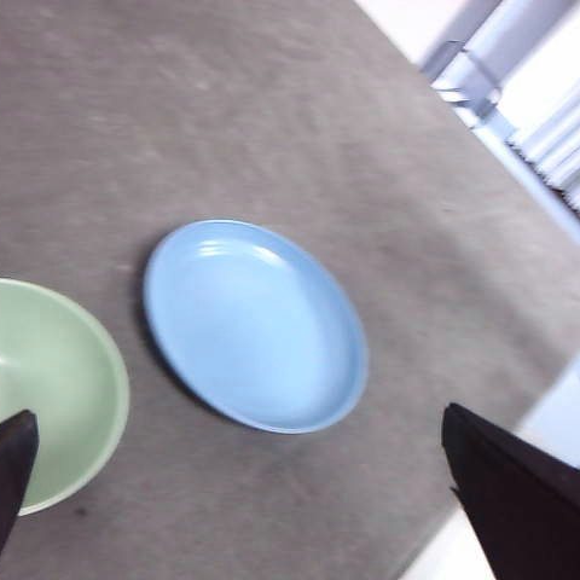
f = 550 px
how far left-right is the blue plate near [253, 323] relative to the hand 8 millimeters right
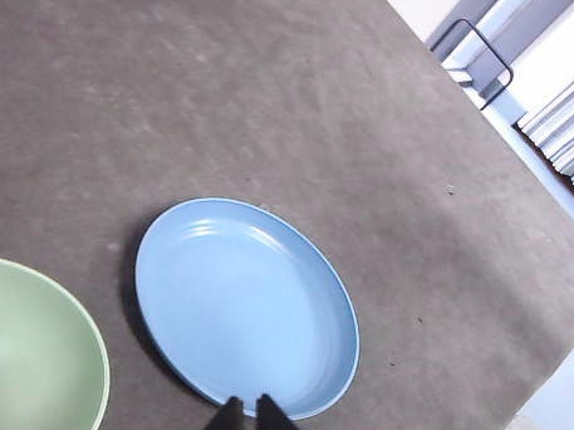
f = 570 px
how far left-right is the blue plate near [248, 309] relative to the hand 3 millimeters left
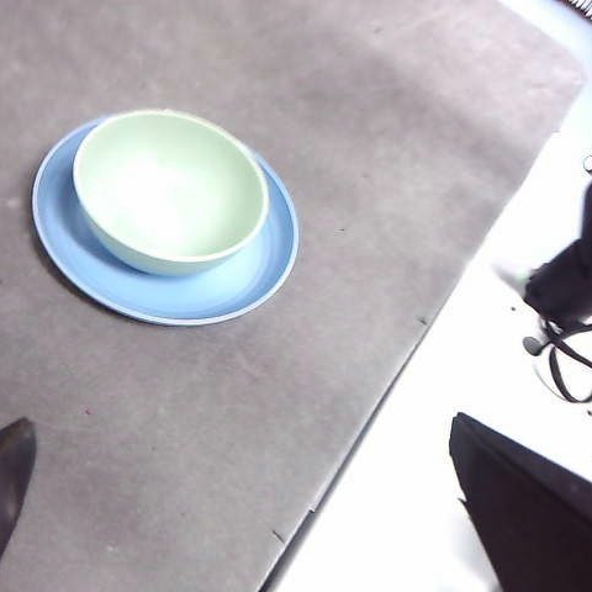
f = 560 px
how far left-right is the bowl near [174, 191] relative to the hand 60 millimeters left
